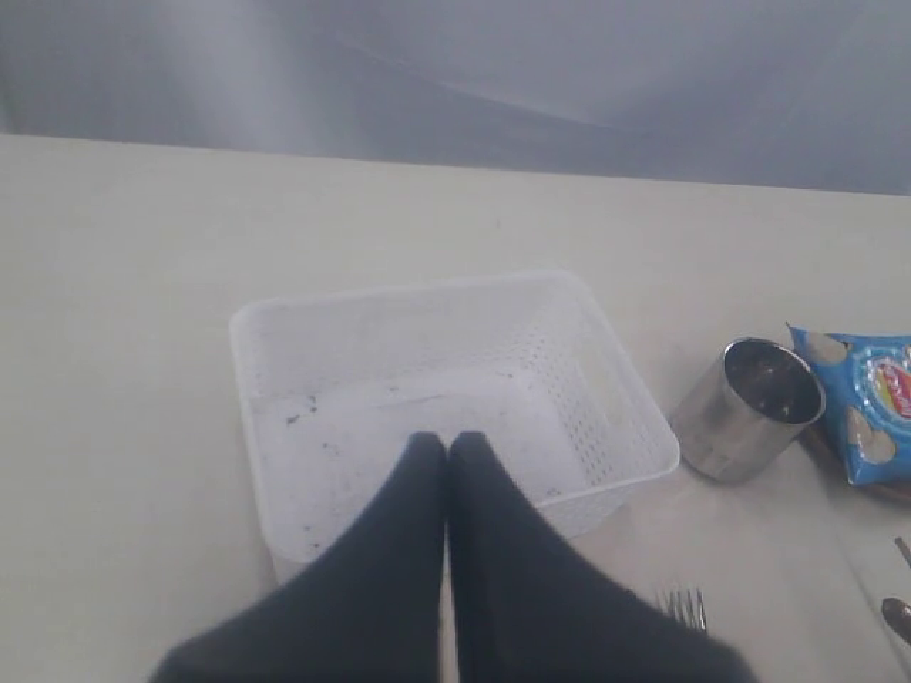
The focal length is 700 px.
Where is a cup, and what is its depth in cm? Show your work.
Position in the image: (746, 407)
Opposite edges: (687, 463), (798, 357)
Size in the image = sqrt((798 - 687)^2 + (463 - 357)^2) = 153 px
Real size ≈ 10.1 cm
Distance from the camera = focal length * real size / size in the image = 700 * 10.1 / 153 = 46.2 cm
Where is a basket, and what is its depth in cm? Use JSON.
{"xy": [627, 427], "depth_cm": 42.4}
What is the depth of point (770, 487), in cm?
49.3
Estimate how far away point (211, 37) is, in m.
0.827
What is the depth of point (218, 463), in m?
0.421
